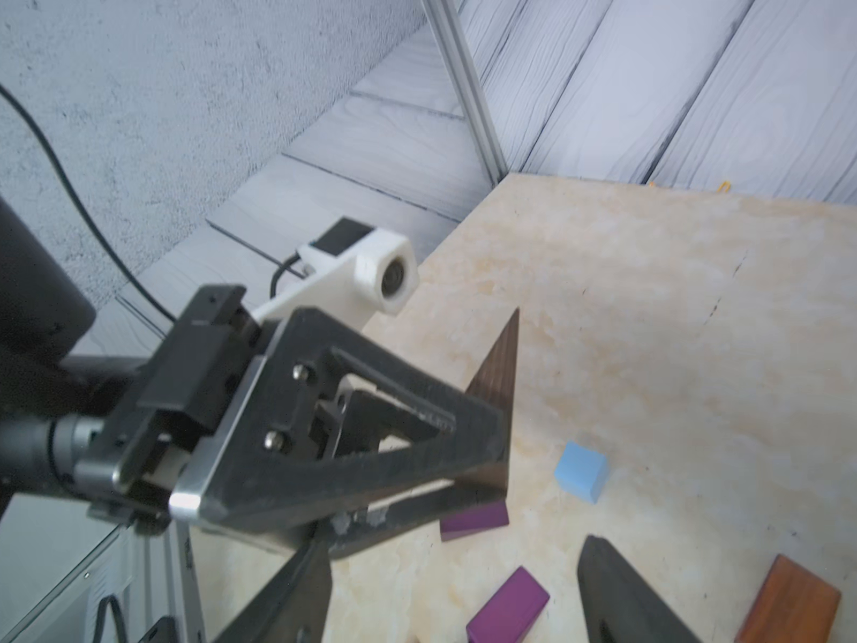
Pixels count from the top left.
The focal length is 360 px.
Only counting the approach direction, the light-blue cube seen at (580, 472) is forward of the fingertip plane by 14.0cm.
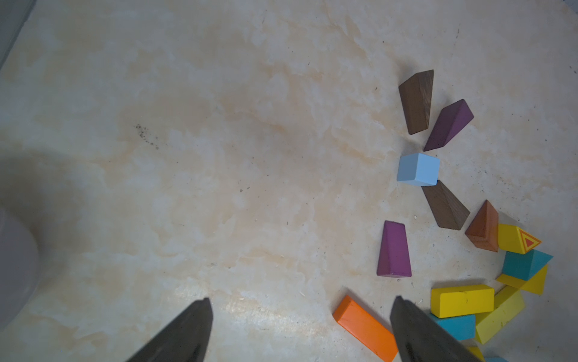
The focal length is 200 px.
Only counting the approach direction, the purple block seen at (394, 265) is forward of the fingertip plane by 10.8cm.
